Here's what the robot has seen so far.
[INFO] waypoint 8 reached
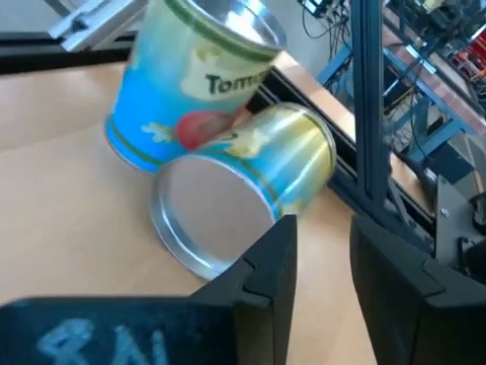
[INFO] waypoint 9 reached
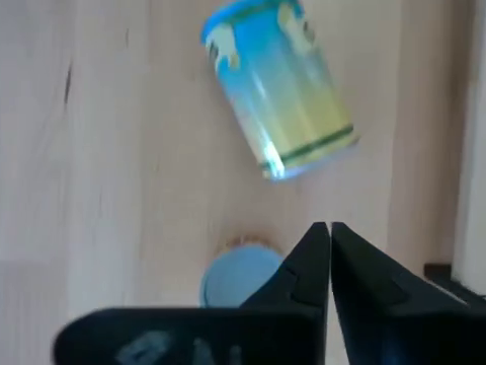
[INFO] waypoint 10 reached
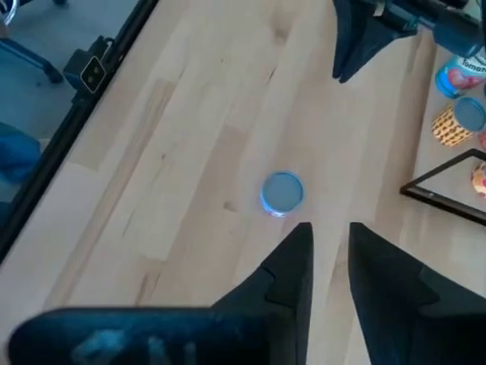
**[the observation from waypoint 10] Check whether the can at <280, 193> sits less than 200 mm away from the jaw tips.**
no

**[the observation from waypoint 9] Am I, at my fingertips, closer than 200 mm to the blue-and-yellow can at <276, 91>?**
yes

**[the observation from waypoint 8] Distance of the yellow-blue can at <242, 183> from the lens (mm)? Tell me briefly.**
Approximately 133 mm.

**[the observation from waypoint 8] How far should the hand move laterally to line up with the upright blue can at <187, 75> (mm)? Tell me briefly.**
About 58 mm to the left.

